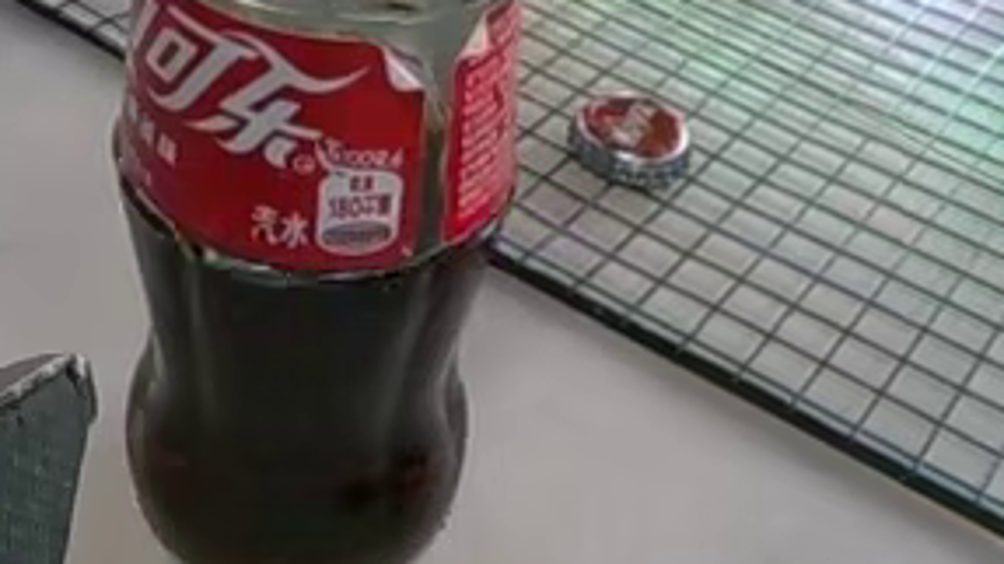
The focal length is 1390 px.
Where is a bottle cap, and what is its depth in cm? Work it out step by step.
Position in the image: (631, 138)
Edges: (571, 124), (687, 153)
Size in the image = √((687 - 571)² + (153 - 124)²) = 120 px
Real size ≈ 2.7 cm
Distance from the camera = focal length × real size / size in the image = 1390 × 2.7 / 120 = 31.3 cm
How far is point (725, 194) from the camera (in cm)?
31.9
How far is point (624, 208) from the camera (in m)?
0.31
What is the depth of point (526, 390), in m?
0.27
